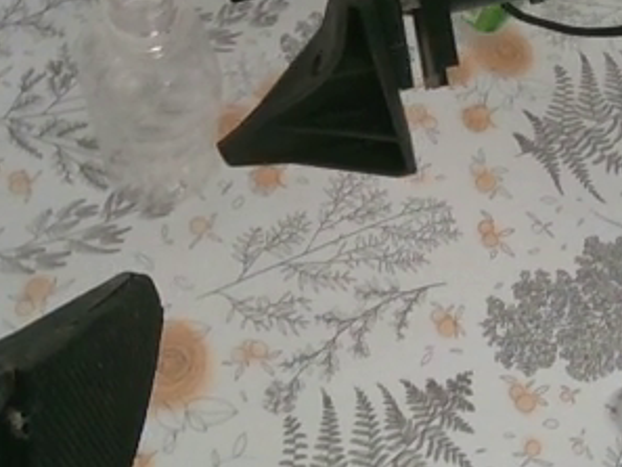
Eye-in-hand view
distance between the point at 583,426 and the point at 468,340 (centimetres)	7.9
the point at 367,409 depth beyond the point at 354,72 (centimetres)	16.3
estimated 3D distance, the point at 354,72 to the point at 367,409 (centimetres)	22.1
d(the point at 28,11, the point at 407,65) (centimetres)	32.0
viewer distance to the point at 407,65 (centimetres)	26.7
